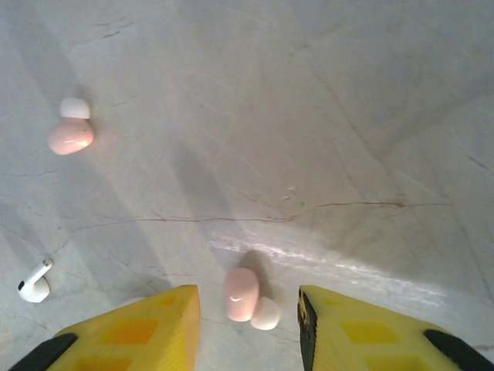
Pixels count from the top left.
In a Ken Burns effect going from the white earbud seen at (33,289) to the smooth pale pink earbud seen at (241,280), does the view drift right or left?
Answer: Right.
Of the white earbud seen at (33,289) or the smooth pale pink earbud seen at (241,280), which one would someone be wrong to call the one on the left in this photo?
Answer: The smooth pale pink earbud.
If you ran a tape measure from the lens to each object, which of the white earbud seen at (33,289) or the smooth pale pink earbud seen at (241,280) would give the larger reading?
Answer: The white earbud.
